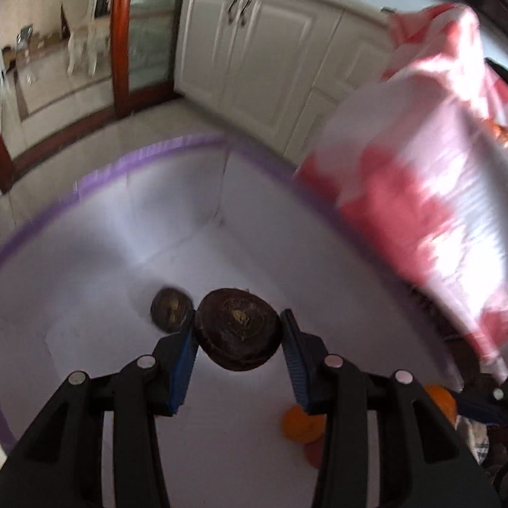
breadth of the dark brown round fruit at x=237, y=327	4 cm
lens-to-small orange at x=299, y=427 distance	17 cm
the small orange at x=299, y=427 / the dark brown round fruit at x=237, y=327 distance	15 cm
